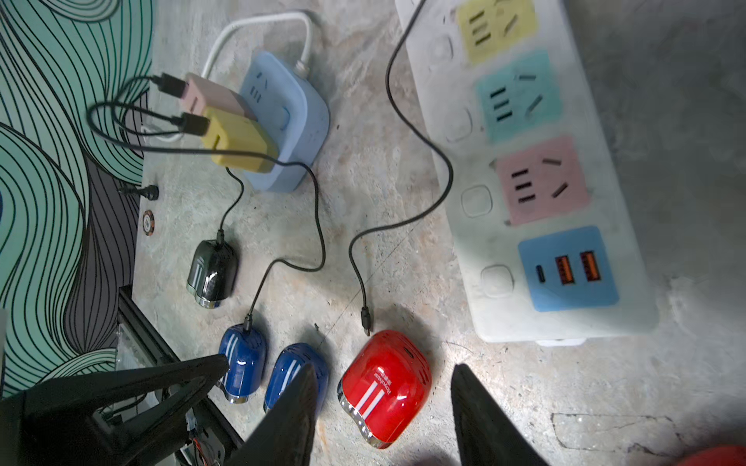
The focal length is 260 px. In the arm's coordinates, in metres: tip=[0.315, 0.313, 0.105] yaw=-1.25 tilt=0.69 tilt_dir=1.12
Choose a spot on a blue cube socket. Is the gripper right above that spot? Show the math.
Blue cube socket: at (290, 117)
Going straight down, the gripper lands at: (454, 309)
Error right in the picture ≈ -0.126 m
Error up in the picture ≈ 0.136 m
Picture right, in the arm's axes = (cos(yaw), sin(yaw)) = (cos(-1.25), sin(-1.25)) = (0.315, -0.949)
Picture up, in the arm's axes = (-sin(yaw), cos(yaw)) = (0.949, 0.315)
Move = error right × picture right + error up × picture up = -0.126 × (0.315, -0.949) + 0.136 × (0.949, 0.315) = (0.089, 0.162) m
Target = tip + move = (0.315, 0.313) + (0.089, 0.162) = (0.404, 0.475) m
Distance to move = √(0.089² + 0.162²) = 0.185 m
Lined up (within 0.02 m)? 0.185 ≥ 0.02, so no
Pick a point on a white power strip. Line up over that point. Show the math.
White power strip: at (524, 182)
Going straight down, the gripper lands at: (454, 309)
Error right in the picture ≈ 0.041 m
Error up in the picture ≈ 0.074 m
Picture right, in the arm's axes = (cos(yaw), sin(yaw)) = (cos(-1.25), sin(-1.25)) = (0.315, -0.949)
Picture up, in the arm's axes = (-sin(yaw), cos(yaw)) = (0.949, 0.315)
Move = error right × picture right + error up × picture up = 0.041 × (0.315, -0.949) + 0.074 × (0.949, 0.315) = (0.083, -0.016) m
Target = tip + move = (0.315, 0.313) + (0.083, -0.016) = (0.398, 0.297) m
Distance to move = √(0.083² + (-0.016)²) = 0.085 m
Lined up before the move (within 0.02 m)? 0.085 ≥ 0.02, so no
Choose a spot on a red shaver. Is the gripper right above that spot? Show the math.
Red shaver: at (385, 387)
Going straight down, the gripper lands at: (454, 309)
Error right in the picture ≈ -0.039 m
Error up in the picture ≈ -0.049 m
Picture right, in the arm's axes = (cos(yaw), sin(yaw)) = (cos(-1.25), sin(-1.25)) = (0.315, -0.949)
Picture up, in the arm's axes = (-sin(yaw), cos(yaw)) = (0.949, 0.315)
Move = error right × picture right + error up × picture up = -0.039 × (0.315, -0.949) + (-0.049) × (0.949, 0.315) = (-0.059, 0.022) m
Target = tip + move = (0.315, 0.313) + (-0.059, 0.022) = (0.256, 0.335) m
Distance to move = √((-0.059)² + 0.022²) = 0.063 m
Lined up (within 0.02 m)? 0.063 ≥ 0.02, so no
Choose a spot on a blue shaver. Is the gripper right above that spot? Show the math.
Blue shaver: at (242, 367)
Going straight down, the gripper lands at: (454, 309)
Error right in the picture ≈ -0.211 m
Error up in the picture ≈ -0.084 m
Picture right, in the arm's axes = (cos(yaw), sin(yaw)) = (cos(-1.25), sin(-1.25)) = (0.315, -0.949)
Picture up, in the arm's axes = (-sin(yaw), cos(yaw)) = (0.949, 0.315)
Move = error right × picture right + error up × picture up = -0.211 × (0.315, -0.949) + (-0.084) × (0.949, 0.315) = (-0.146, 0.174) m
Target = tip + move = (0.315, 0.313) + (-0.146, 0.174) = (0.169, 0.487) m
Distance to move = √((-0.146)² + 0.174²) = 0.227 m
Lined up (within 0.02 m)? 0.227 ≥ 0.02, so no
